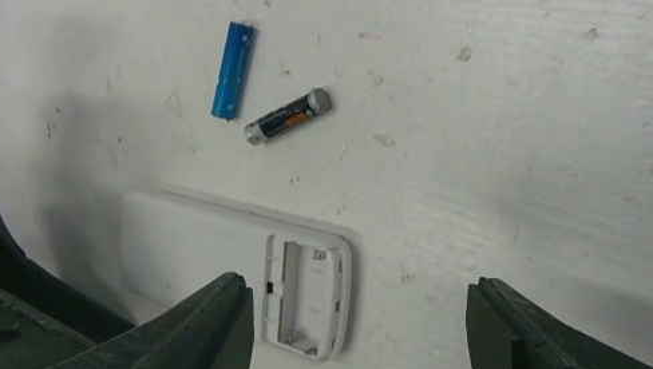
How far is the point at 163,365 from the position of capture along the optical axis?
0.286 ft

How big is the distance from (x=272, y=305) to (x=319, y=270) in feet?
0.094

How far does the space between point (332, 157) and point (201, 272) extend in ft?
0.287

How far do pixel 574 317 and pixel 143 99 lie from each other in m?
0.234

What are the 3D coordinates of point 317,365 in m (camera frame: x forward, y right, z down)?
(0.256, -0.004, 0.081)

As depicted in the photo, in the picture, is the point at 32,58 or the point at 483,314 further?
the point at 32,58

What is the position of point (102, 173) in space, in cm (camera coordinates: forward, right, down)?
(33.8, -12.6, -0.6)

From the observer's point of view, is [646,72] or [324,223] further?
[324,223]

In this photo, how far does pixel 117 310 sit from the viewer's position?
34.2 cm

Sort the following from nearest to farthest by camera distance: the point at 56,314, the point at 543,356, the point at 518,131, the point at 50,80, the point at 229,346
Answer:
the point at 543,356 < the point at 229,346 < the point at 518,131 < the point at 56,314 < the point at 50,80

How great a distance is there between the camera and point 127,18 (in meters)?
0.313

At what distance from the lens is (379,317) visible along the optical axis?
23.5 centimetres

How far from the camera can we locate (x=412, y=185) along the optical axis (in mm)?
222

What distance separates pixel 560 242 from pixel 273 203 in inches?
4.98

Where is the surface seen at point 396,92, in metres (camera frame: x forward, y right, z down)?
(0.223, 0.027, -0.035)

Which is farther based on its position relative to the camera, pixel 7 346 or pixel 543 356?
pixel 7 346

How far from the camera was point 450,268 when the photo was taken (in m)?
0.215

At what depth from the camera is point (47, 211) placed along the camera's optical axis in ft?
1.232

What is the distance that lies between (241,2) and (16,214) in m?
0.236

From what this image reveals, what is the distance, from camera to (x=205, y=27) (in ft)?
0.920

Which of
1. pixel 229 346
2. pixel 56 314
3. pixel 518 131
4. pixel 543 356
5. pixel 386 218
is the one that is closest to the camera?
pixel 543 356

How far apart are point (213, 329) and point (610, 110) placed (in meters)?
0.139

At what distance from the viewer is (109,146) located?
0.332 metres
